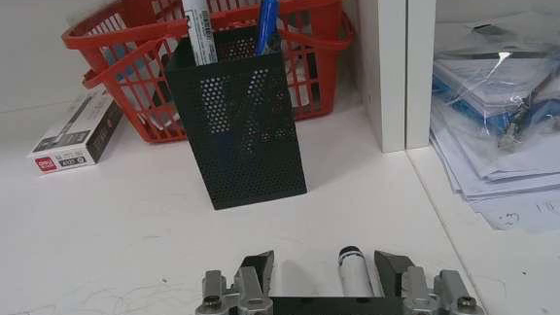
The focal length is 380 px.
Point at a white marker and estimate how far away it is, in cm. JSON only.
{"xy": [353, 268], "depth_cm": 21.1}
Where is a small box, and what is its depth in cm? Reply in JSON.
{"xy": [74, 142], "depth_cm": 36.5}
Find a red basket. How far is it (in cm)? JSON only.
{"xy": [128, 40], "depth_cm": 30.0}
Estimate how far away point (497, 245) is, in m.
0.23
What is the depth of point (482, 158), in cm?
27.0
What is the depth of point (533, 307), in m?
0.19
